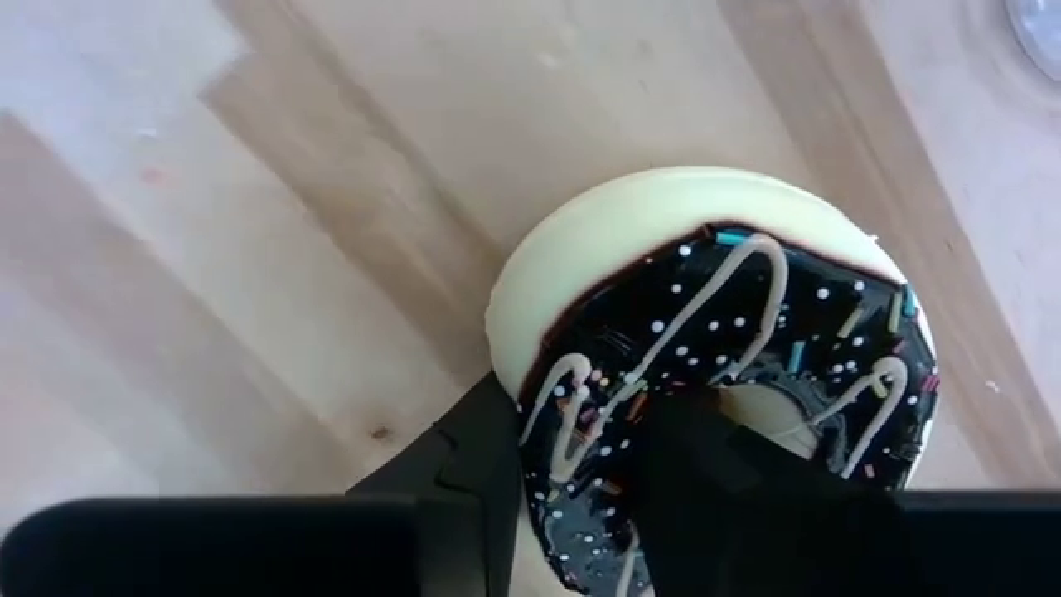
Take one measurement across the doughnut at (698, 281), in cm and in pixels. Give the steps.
Physical size ≈ 6.1 cm
Opposite edges: (521, 430), (901, 274)
Apparent size = sqrt((901 - 521)^2 + (430 - 274)^2) = 411 px
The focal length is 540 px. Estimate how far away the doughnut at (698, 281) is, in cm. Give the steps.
Depth = focal length * physical size / apparent size = 540 * 6.1 / 411 = 8.0 cm
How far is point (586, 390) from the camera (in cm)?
7.9
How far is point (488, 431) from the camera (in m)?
0.072
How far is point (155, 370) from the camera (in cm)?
11.7
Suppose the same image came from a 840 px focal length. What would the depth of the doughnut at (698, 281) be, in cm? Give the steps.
Depth = focal length * physical size / apparent size = 840 * 6.1 / 411 = 12.5 cm
